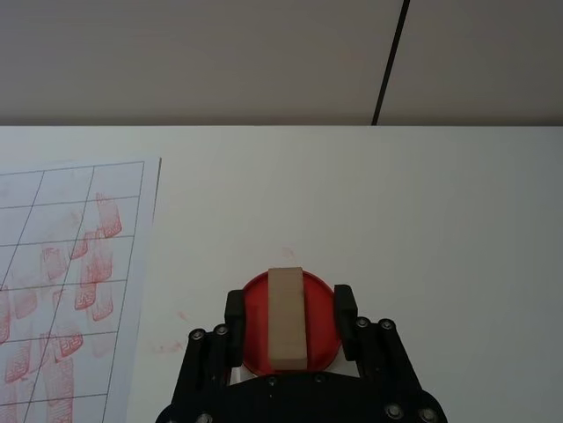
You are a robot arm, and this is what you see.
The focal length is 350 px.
Measured from the camera, the stamp at <285, 317> is 170 mm away.
The estimated depth of the point at <162, 100> from the camera is 298 mm.
The point at <456, 271> sits 234 mm from the camera.
Looking at the point at <493, 349> and the point at <71, 63>, what sits nearer the lens is the point at <493, 349>.
Judging by eye, the point at <243, 374> is 183 mm from the camera.
The camera's distance to the point at <237, 214> comes out to 257 mm.
